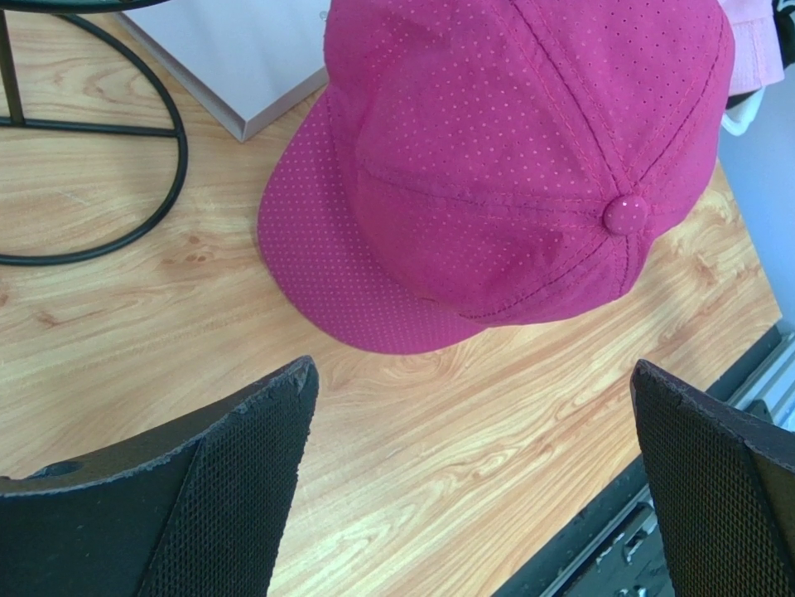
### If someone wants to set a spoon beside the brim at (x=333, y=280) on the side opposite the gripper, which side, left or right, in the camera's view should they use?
left

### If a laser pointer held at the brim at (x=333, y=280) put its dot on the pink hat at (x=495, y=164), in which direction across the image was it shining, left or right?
right

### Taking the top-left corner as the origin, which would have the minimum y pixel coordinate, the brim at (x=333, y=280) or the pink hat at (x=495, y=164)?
the pink hat

